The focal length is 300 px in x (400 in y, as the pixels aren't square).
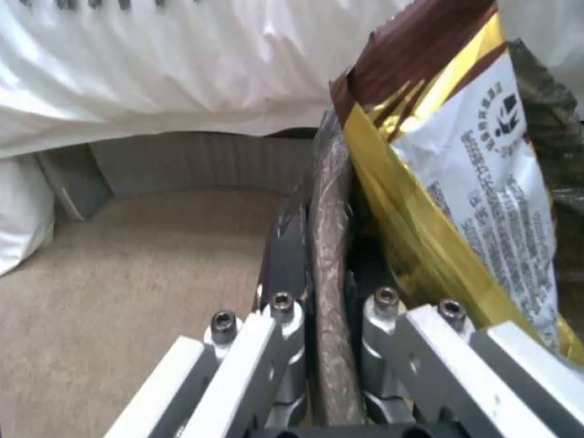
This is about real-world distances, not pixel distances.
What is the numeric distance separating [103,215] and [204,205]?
0.254 meters

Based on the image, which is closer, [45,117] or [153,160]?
[45,117]

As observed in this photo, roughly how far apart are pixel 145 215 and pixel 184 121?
1.063ft

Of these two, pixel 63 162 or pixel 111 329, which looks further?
pixel 63 162

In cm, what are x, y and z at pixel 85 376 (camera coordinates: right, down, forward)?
(-36.0, 20.6, 52.2)

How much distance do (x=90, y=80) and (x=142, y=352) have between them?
0.357m

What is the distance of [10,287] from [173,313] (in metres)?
0.374

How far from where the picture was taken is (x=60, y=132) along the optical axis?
544 millimetres

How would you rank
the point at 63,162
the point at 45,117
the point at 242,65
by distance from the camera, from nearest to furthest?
1. the point at 242,65
2. the point at 45,117
3. the point at 63,162

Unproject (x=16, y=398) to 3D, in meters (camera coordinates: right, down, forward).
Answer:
(-0.462, 0.227, 0.503)

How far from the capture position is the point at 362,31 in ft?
1.282

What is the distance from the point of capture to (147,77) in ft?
1.521

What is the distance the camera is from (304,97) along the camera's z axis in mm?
444

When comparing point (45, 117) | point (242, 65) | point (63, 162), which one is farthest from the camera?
point (63, 162)

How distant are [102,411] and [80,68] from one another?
414 millimetres

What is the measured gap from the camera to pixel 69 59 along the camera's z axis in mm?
469

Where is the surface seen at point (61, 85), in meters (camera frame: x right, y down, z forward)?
(-0.374, -0.163, 0.488)

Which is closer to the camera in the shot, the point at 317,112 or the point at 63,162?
the point at 317,112

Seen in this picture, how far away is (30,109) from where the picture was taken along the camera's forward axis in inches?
19.93

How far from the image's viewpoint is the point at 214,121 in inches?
19.76

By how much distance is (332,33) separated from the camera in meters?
0.396

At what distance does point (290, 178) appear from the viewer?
72.9cm

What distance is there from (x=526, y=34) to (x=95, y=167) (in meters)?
0.858
